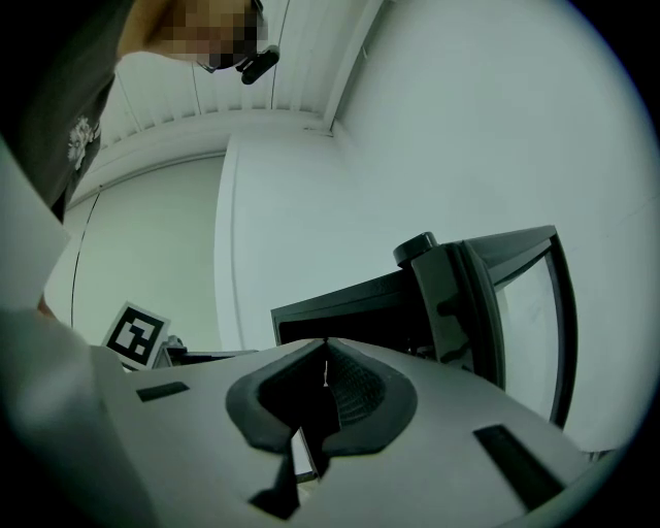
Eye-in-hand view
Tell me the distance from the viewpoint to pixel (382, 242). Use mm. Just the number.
1020
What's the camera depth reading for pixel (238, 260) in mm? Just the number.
746
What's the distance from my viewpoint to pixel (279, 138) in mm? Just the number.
1108
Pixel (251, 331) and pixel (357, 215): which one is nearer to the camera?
pixel (251, 331)
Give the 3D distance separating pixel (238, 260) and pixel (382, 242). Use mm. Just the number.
878
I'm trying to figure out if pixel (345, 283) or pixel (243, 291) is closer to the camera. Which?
pixel (243, 291)
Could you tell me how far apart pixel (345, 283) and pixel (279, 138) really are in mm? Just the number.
1310
